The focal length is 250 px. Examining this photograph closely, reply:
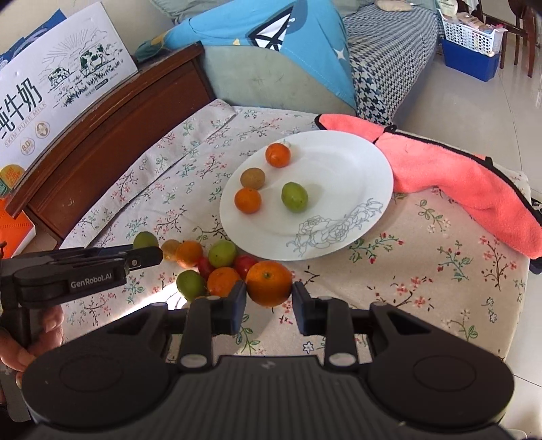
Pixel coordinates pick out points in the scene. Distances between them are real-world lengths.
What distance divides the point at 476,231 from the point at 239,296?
249 millimetres

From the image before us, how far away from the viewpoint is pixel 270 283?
0.138 meters

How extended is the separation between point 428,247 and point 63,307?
52.1cm

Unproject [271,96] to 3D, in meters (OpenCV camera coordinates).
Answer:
(0.008, -0.258, 0.446)

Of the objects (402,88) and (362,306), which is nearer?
(362,306)

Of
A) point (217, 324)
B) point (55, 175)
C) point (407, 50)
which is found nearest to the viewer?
point (217, 324)

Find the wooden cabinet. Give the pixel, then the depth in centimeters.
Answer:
[112, 132], 37.1 centimeters

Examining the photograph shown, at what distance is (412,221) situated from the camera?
231 mm

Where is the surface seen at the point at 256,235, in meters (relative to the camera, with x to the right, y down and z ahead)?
(-0.011, 0.007, 0.266)

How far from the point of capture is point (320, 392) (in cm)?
4.6

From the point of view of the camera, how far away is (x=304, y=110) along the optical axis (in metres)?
0.425

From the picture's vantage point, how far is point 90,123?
1.053ft

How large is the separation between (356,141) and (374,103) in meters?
0.226

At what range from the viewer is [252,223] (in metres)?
0.282

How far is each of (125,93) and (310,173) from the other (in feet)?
1.157

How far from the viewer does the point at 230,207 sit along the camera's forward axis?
304 millimetres

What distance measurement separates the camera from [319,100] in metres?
0.387

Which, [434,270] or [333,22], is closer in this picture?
[434,270]

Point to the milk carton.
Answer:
[51, 91]
